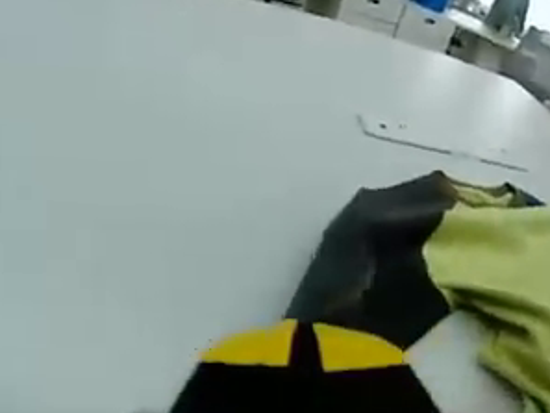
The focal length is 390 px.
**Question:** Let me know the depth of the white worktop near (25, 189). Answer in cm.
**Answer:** around 25.3 centimeters

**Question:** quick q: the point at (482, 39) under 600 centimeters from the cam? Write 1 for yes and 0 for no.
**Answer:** 1

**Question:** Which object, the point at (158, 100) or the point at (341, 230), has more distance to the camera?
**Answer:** the point at (158, 100)

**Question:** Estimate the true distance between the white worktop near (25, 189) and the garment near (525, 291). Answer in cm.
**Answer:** around 39.6 centimeters

